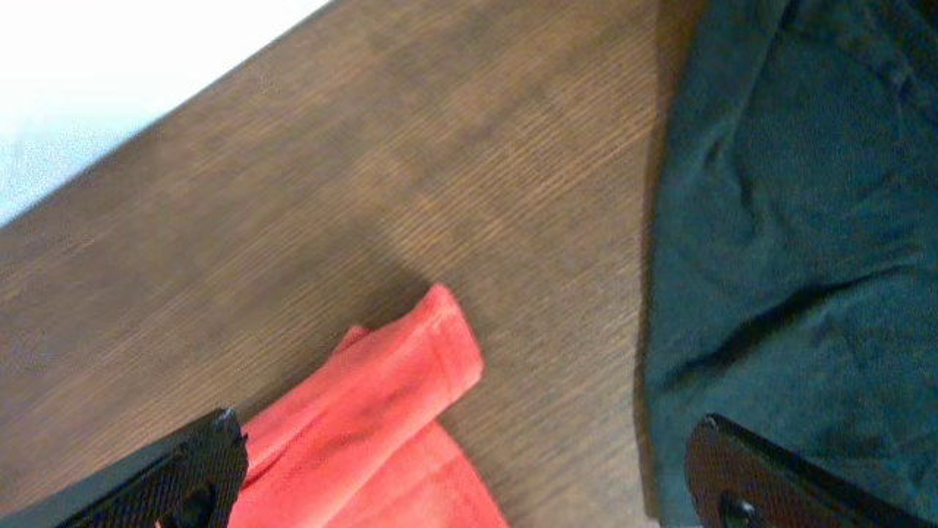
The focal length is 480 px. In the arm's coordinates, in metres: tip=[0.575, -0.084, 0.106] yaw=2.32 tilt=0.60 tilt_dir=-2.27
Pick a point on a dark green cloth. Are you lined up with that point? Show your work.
Dark green cloth: pixel (793, 316)
Going straight down, the gripper lands at: (486, 386)
Error right in the image ≈ 0.126 m
Error up in the image ≈ 0.030 m
Image right, in the arm's axes = (cos(yaw), sin(yaw)) = (cos(2.32), sin(2.32)) = (-0.681, 0.732)
Image up, in the arm's axes = (-sin(yaw), cos(yaw)) = (-0.732, -0.681)
Move = error right · image right + error up · image up = 0.126 · (-0.681, 0.732) + 0.030 · (-0.732, -0.681) = (-0.108, 0.072) m
Target = tip + move = (0.575, -0.084) + (-0.108, 0.072) = (0.467, -0.012) m
Distance to move = √((-0.108)² + 0.072²) = 0.130 m
Lined up (within 0.02 m)? 0.130 ≥ 0.02, so no
